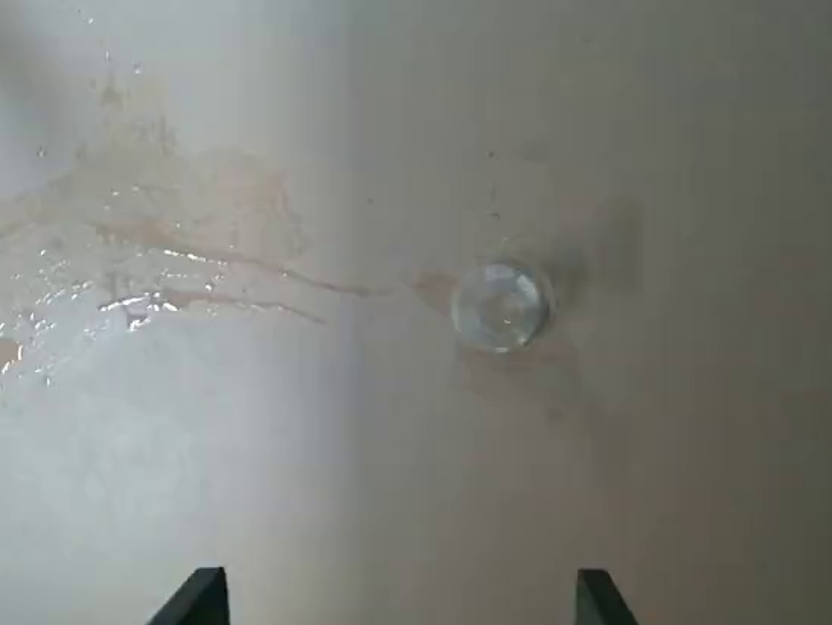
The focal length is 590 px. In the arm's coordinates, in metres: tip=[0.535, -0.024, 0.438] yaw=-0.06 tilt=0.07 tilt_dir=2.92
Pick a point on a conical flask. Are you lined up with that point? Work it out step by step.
Conical flask: pixel (500, 304)
Spot straight below the gripper: (463, 377)
Gap right in the image ≈ 0.036 m
Gap up in the image ≈ 0.072 m
Image right, in the arm's axes = (cos(yaw), sin(yaw)) = (cos(-0.06), sin(-0.06)) = (0.998, -0.060)
Image up, in the arm's axes = (-sin(yaw), cos(yaw)) = (0.060, 0.998)
Move = gap right × image right + gap up × image up = 0.036 × (0.998, -0.060) + 0.072 × (0.060, 0.998) = (0.040, 0.070) m
Target = tip + move = (0.535, -0.024) + (0.040, 0.070) = (0.575, 0.046) m
Distance to move = √(0.040² + 0.070²) = 0.081 m
Lined up (within 0.02 m)? 0.081 ≥ 0.02, so no
